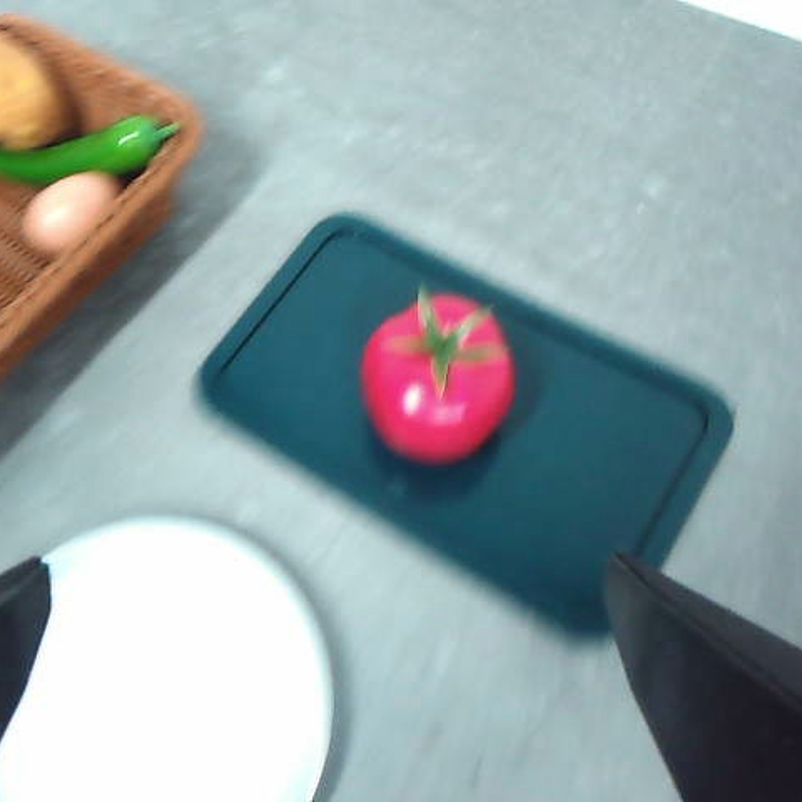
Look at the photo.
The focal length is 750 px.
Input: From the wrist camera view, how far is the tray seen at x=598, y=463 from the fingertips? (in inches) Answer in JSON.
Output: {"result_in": 12.4}
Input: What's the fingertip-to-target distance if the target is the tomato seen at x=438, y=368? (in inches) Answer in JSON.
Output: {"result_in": 9.6}
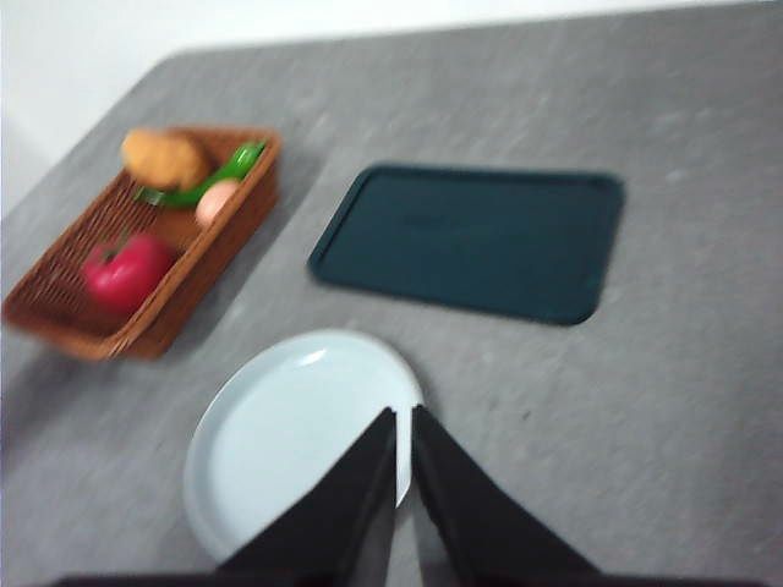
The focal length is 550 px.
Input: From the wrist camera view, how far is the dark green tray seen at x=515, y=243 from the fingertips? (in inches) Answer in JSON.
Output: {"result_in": 14.7}
